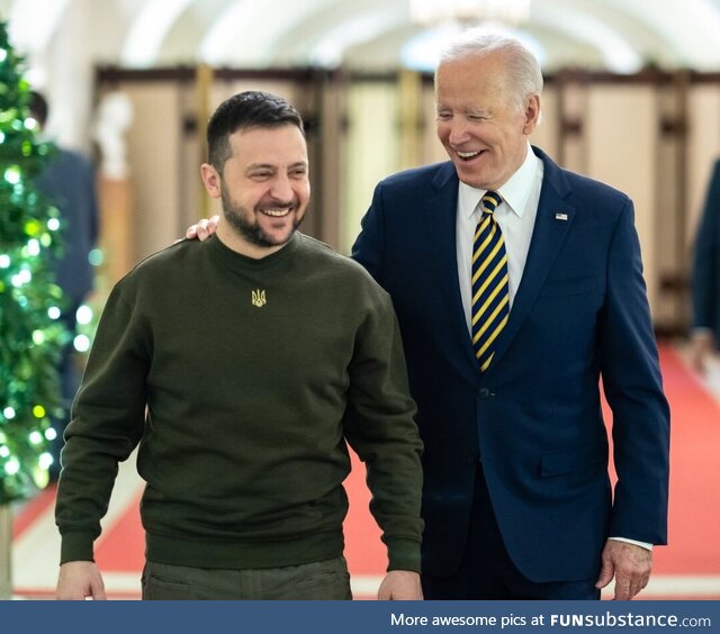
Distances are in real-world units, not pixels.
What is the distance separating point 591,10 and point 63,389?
14622 millimetres

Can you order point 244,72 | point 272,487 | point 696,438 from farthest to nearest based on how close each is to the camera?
1. point 244,72
2. point 696,438
3. point 272,487

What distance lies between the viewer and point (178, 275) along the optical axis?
256 centimetres

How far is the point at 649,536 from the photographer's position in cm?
281

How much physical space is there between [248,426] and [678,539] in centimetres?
389

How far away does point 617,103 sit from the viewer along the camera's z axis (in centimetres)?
1297

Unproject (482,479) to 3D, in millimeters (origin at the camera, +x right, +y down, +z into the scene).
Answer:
(247, 329, 2875)

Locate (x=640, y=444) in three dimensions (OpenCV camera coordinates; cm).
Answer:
(57, 26, 287)

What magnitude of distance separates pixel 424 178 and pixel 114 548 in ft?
11.5

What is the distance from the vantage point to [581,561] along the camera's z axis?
2.86 m

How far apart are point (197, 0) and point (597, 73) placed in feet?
17.3

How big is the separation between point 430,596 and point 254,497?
628 mm

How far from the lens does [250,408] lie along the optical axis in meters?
2.50

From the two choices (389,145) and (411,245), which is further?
(389,145)

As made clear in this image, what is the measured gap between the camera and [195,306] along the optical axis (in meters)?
2.53

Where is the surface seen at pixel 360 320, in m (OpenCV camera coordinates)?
(0.00, 0.01, 2.57)

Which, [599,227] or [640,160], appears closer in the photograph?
[599,227]

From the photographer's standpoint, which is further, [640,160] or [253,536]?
[640,160]

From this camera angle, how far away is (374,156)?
12969 mm

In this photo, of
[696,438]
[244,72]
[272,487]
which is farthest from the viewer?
[244,72]

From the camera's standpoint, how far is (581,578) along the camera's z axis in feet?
9.43

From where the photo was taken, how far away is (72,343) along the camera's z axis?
23.2 ft

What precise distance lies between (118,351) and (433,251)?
0.71m
